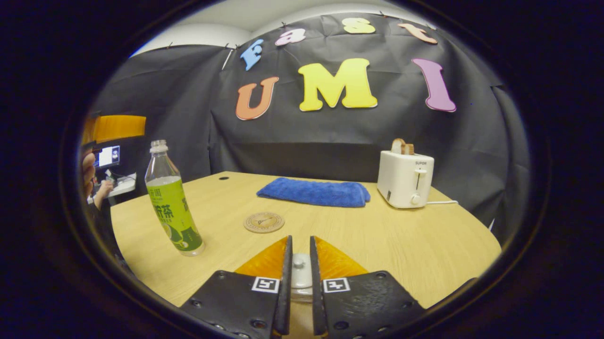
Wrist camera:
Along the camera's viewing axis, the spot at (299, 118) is 0.657 m out.
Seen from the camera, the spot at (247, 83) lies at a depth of 0.767 m.
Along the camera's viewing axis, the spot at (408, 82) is 0.397 m out.
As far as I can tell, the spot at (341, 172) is 0.636 m from the camera.
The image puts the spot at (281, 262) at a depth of 0.096 m.
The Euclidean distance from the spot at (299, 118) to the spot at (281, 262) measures 0.668 m.
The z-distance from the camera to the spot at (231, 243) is 0.230 m.
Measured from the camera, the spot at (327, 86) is 0.577 m away.
